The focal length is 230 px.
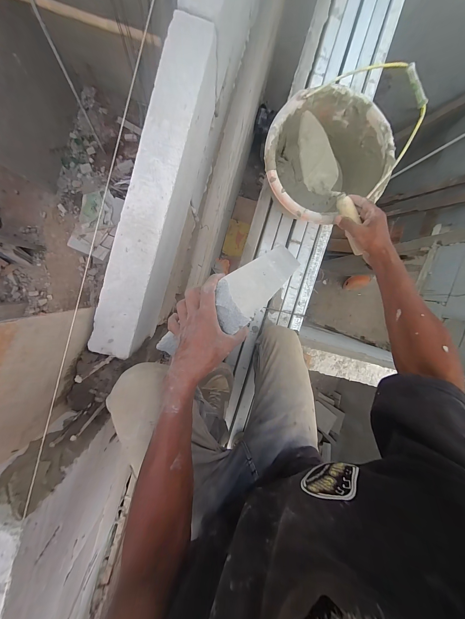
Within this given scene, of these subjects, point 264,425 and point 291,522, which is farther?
point 264,425

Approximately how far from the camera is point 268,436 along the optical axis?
1.619ft

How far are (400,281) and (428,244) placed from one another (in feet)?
7.500

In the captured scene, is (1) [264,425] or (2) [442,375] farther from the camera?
(1) [264,425]

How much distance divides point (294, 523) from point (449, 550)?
0.120 meters

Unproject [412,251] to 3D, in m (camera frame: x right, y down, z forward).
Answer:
(1.780, -0.576, 2.300)

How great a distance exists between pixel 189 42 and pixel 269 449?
74.8cm

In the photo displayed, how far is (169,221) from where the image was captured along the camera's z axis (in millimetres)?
437

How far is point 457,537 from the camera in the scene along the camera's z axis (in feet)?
0.556

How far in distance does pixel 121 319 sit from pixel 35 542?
0.943 ft

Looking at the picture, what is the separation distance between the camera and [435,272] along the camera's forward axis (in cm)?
198.8

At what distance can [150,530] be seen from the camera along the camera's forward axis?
0.866 ft

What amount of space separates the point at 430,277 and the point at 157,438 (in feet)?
8.347

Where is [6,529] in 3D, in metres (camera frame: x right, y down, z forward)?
(-0.220, 0.214, 0.236)

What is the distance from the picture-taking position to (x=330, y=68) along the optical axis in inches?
26.55

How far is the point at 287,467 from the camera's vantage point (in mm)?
467

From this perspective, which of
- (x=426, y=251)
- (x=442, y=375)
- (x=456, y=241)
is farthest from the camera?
(x=426, y=251)

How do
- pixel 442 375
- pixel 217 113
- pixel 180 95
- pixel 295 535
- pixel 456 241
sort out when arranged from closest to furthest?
pixel 295 535
pixel 442 375
pixel 180 95
pixel 217 113
pixel 456 241

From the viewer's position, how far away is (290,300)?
744mm

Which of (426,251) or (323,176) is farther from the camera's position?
(426,251)

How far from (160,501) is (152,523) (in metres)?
0.019

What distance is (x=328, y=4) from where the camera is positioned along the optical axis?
2.148 ft

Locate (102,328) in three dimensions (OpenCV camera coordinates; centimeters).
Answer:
(-23.1, 3.4, 42.0)
